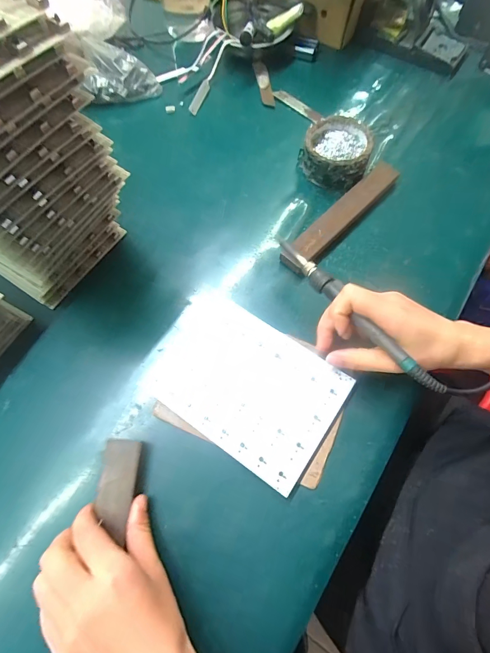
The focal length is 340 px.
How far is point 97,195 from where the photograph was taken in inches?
11.80

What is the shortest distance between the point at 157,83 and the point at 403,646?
76.1 centimetres

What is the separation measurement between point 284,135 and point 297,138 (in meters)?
0.02

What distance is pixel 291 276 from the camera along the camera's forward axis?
1.289ft

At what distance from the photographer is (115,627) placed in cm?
21.9

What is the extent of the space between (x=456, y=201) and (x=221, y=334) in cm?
35.1

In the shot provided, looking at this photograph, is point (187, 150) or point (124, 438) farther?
point (187, 150)

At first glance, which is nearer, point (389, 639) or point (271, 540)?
point (271, 540)

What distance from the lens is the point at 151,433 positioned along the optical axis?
32.6 cm

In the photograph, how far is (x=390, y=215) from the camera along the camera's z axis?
417mm

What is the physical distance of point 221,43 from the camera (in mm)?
495

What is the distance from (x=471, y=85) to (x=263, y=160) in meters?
0.36

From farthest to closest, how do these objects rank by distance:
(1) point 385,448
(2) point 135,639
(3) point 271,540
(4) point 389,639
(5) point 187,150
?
(5) point 187,150, (4) point 389,639, (1) point 385,448, (3) point 271,540, (2) point 135,639

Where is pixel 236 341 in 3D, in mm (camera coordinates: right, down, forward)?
(-9, 16, 349)

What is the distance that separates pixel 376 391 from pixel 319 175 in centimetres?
27.2

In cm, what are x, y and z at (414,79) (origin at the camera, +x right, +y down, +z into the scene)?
(26.1, -38.2, 51.9)

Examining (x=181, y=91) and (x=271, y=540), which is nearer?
(x=271, y=540)

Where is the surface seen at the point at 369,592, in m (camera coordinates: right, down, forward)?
(0.148, 0.315, 0.399)

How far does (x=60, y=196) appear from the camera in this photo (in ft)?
0.89

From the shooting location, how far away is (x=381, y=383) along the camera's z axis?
1.082 feet

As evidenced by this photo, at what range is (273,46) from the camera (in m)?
0.49

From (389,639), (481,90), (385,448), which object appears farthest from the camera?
(481,90)

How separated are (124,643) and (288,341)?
26.0 cm
